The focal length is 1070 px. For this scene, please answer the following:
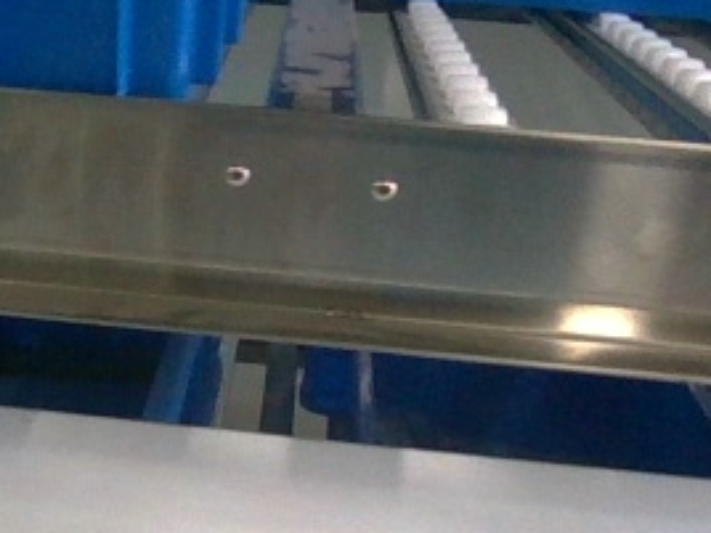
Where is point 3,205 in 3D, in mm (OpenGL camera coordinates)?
(-144, 26, -425)

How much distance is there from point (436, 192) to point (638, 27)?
48.2cm

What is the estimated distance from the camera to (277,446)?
51.8 centimetres

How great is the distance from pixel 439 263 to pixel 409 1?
20.76 inches

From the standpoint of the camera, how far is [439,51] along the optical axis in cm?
71.6

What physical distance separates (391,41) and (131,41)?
1.289 ft

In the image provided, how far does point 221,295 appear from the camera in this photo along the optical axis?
0.45 metres

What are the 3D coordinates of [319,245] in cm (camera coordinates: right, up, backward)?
(-1.5, 0.8, -43.9)

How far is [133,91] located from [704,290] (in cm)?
24.2

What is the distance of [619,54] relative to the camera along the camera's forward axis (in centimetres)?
83.6

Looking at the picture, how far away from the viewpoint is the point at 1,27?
405 mm

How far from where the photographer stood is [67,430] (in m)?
0.51

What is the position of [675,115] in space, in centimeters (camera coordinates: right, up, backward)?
(19.2, 9.1, -70.3)

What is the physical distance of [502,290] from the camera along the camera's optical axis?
45.2 centimetres

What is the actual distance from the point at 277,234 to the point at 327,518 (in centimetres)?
13.8

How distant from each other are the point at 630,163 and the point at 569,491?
0.580ft

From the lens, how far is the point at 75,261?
0.44 m

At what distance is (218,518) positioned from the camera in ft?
1.55
